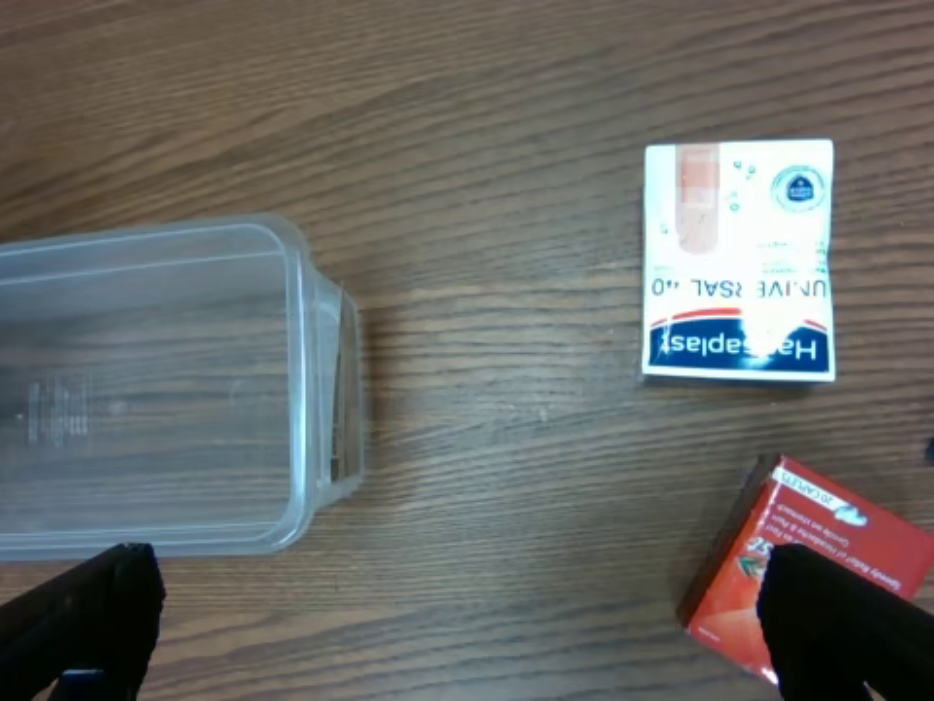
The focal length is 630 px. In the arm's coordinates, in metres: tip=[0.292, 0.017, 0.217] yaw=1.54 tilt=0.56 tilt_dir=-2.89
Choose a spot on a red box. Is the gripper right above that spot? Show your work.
Red box: pixel (792, 509)
Going straight down, the gripper lands at: (530, 468)
Error right in the image ≈ 0.111 m
Error up in the image ≈ -0.013 m
Image right, in the arm's axes = (cos(yaw), sin(yaw)) = (cos(1.54), sin(1.54)) = (0.031, 1.000)
Image up, in the arm's axes = (-sin(yaw), cos(yaw)) = (-1.000, 0.031)
Move = error right × image right + error up × image up = 0.111 × (0.031, 1.000) + (-0.013) × (-1.000, 0.031) = (0.016, 0.111) m
New position = tip + move = (0.292, 0.017) + (0.016, 0.111) = (0.308, 0.128) m
Distance to move = √(0.016² + 0.111²) = 0.112 m
Lined up (within 0.02 m)? 0.112 ≥ 0.02, so no
